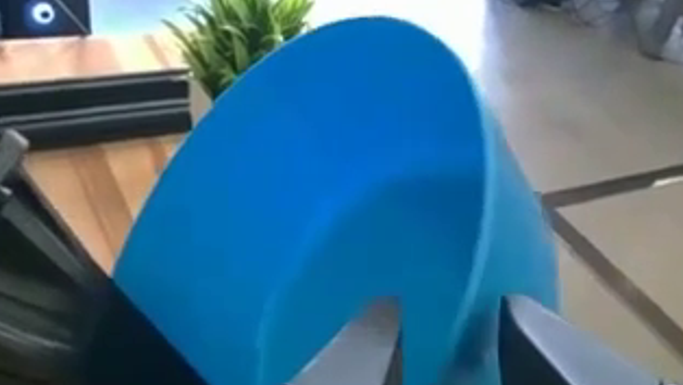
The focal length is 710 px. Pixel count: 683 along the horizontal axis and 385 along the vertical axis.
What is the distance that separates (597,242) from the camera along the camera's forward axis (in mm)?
1970

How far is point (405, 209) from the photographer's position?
0.19 m

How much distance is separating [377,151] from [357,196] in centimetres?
1.5

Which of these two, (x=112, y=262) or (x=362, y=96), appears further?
(x=112, y=262)

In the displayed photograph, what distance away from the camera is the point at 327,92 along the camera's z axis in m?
0.19

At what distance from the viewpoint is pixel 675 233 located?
205.9 centimetres

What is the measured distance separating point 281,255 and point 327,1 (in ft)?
10.12

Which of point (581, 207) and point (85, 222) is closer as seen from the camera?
point (85, 222)

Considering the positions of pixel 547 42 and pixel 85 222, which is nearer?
pixel 85 222

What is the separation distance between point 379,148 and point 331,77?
23mm

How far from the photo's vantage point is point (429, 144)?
0.18 metres

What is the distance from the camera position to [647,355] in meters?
1.63

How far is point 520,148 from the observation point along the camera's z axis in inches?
92.48

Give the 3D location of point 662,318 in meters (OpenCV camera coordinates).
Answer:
(0.827, 0.324, 1.744)

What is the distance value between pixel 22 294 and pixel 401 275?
0.288ft

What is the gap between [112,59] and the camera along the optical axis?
2.210ft

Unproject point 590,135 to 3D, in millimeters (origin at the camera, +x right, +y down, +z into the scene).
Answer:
(901, -205, 2488)
